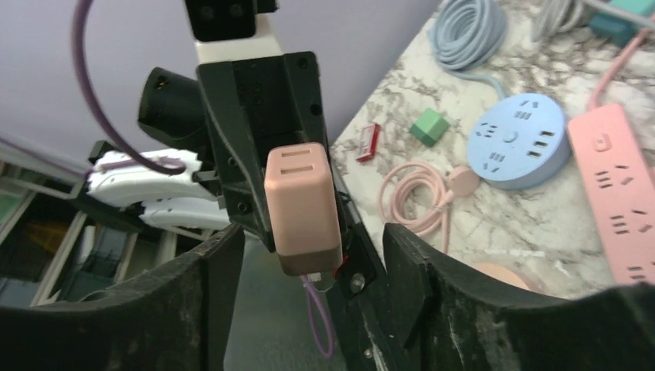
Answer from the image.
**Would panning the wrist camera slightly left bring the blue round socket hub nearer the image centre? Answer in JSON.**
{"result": "no"}

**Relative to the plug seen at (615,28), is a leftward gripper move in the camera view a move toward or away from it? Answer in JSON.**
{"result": "away from"}

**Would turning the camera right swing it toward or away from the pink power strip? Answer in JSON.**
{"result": "toward"}

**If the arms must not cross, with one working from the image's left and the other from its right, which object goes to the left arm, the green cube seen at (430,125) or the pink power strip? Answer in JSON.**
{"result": "the green cube"}

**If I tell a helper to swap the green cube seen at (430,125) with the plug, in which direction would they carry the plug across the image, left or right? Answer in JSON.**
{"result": "left"}

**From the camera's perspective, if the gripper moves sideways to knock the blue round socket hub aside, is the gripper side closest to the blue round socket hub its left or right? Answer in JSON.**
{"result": "right"}

